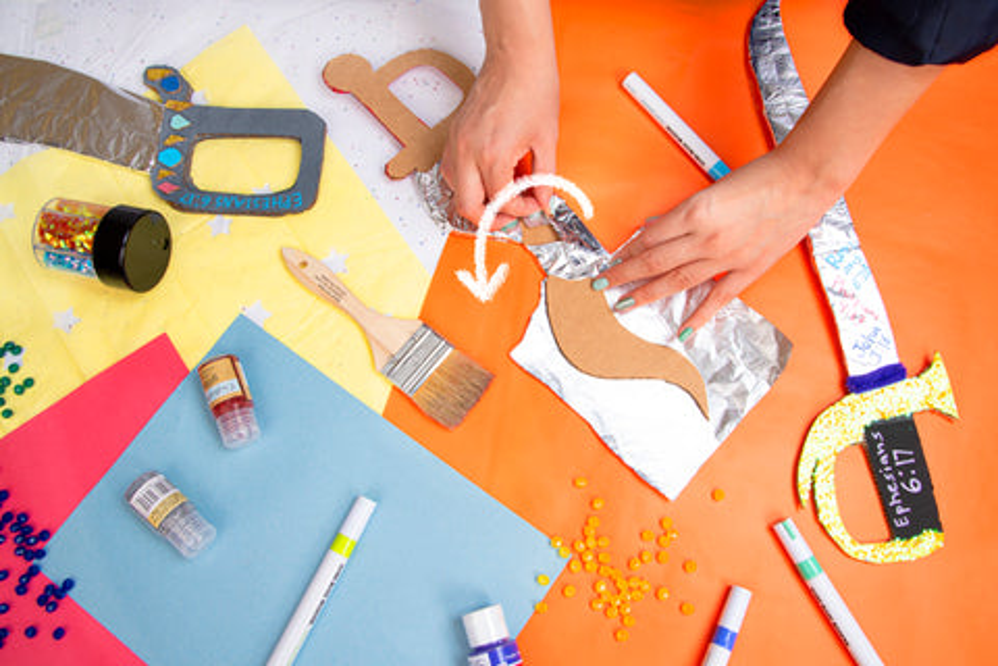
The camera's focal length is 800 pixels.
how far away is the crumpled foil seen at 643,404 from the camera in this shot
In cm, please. 52.8 centimetres.
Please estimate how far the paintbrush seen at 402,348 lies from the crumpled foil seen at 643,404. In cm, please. 16.5 centimetres.
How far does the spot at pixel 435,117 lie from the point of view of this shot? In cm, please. 60.1 centimetres.
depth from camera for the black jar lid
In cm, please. 52.4 centimetres.
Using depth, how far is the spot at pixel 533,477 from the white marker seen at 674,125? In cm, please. 28.0 centimetres.
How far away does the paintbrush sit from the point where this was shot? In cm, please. 53.5 centimetres.
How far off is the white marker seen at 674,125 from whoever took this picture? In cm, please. 59.3 centimetres.
